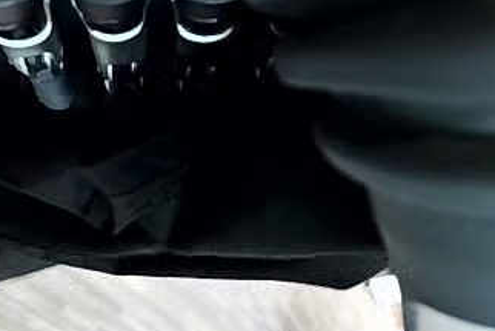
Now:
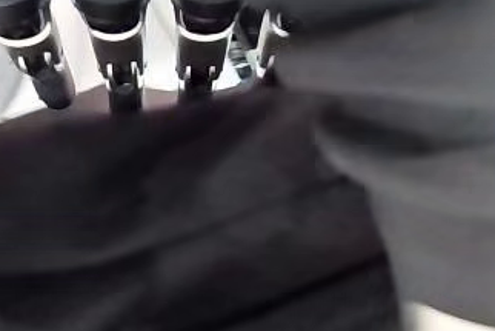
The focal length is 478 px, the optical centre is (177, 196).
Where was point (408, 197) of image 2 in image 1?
on the gripper
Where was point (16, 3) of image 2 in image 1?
on the gripper
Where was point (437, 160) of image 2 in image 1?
on the gripper
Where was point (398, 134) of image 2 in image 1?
on the gripper
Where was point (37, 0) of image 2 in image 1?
on the gripper
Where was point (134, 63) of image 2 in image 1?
on the gripper
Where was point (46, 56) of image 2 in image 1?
on the gripper
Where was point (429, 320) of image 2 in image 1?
on the gripper
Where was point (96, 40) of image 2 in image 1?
on the gripper
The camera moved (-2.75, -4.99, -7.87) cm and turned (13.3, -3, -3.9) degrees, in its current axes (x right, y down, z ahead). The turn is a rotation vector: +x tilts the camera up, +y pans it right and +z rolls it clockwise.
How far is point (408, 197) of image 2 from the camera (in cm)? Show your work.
In image 1: it moves with the camera, so can't triangulate
Depth ≈ 6.9 cm
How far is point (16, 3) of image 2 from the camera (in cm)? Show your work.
In image 1: it moves with the camera, so can't triangulate
Depth ≈ 9.6 cm
